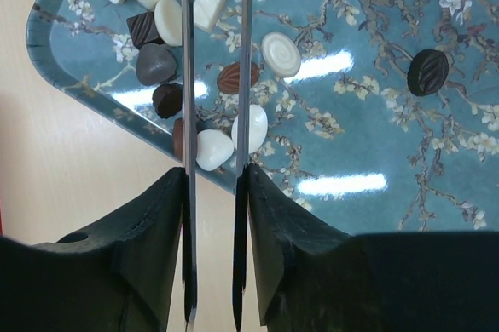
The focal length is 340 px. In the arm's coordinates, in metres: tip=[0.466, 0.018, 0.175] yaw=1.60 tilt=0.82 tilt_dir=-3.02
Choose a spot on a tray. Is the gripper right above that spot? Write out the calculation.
Tray: pixel (374, 157)
Spot straight below the gripper: (235, 144)
Gap right in the picture ≈ 0.114 m
Gap up in the picture ≈ -0.012 m
Picture right, in the arm's axes = (cos(yaw), sin(yaw)) = (cos(1.60), sin(1.60)) = (-0.029, 1.000)
Picture up, in the arm's axes = (-sin(yaw), cos(yaw)) = (-1.000, -0.029)
Move = gap right × picture right + gap up × picture up = 0.114 × (-0.029, 1.000) + (-0.012) × (-1.000, -0.029) = (0.009, 0.114) m
Goal = tip + move = (0.466, 0.018) + (0.009, 0.114) = (0.475, 0.132) m
Distance to move = √(0.009² + 0.114²) = 0.114 m
Lined up (within 0.02 m)? 0.114 ≥ 0.02, so no
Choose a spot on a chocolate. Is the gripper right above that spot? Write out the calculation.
Chocolate: pixel (429, 67)
Spot straight below the gripper: (235, 144)
Gap right in the picture ≈ 0.146 m
Gap up in the picture ≈ 0.058 m
Picture right, in the arm's axes = (cos(yaw), sin(yaw)) = (cos(1.60), sin(1.60)) = (-0.029, 1.000)
Picture up, in the arm's axes = (-sin(yaw), cos(yaw)) = (-1.000, -0.029)
Move = gap right × picture right + gap up × picture up = 0.146 × (-0.029, 1.000) + 0.058 × (-1.000, -0.029) = (-0.062, 0.144) m
Goal = tip + move = (0.466, 0.018) + (-0.062, 0.144) = (0.404, 0.162) m
Distance to move = √((-0.062)² + 0.144²) = 0.157 m
Lined up (within 0.02 m)? 0.157 ≥ 0.02, so no
